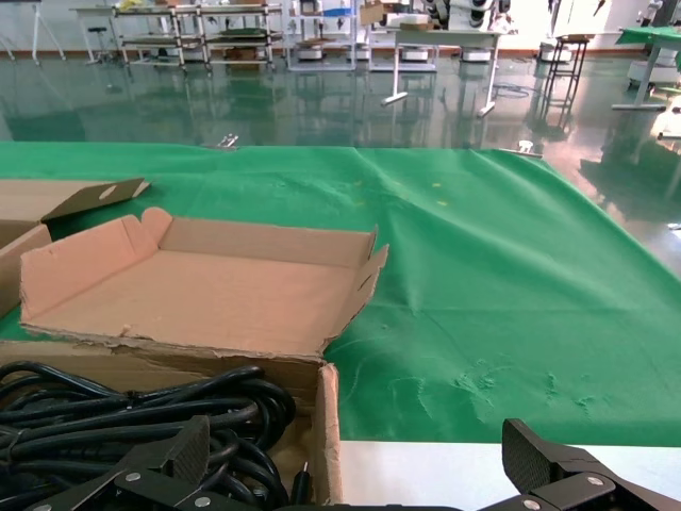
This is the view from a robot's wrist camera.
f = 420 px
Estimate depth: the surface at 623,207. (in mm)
Roughly 2022 mm
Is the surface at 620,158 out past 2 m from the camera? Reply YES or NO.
YES
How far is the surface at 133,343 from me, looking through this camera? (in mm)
Roughly 285 mm
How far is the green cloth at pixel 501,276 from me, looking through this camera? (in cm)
Roughly 40.3 cm
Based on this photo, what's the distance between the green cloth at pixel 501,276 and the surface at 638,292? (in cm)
Roughly 12.1 cm
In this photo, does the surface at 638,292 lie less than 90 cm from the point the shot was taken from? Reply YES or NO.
YES
